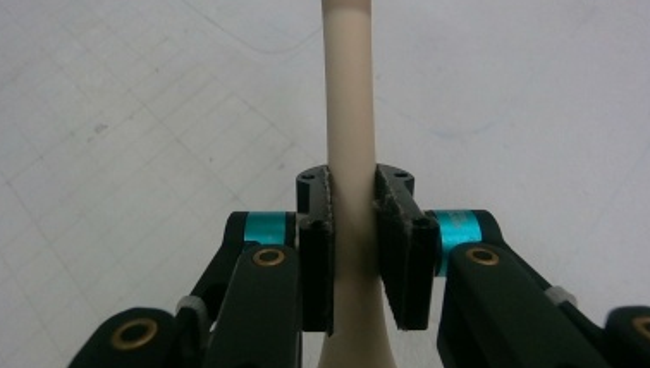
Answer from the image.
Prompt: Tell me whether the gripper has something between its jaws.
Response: Yes, there is an object between the gripper's jaws.

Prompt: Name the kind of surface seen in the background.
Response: A pale surface with faint lines

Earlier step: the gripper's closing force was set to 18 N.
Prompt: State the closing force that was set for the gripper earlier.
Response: The gripper's closing force was set to 18 N.

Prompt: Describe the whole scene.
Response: A black gripper with teal accents and brass-coloured rings holds a long, smooth, beige object that widens toward the bottom of the view. Behind it is a pale surface with faint grid lines on the left and a few faint curved marks.

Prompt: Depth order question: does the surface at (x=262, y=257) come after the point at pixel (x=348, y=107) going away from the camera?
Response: no

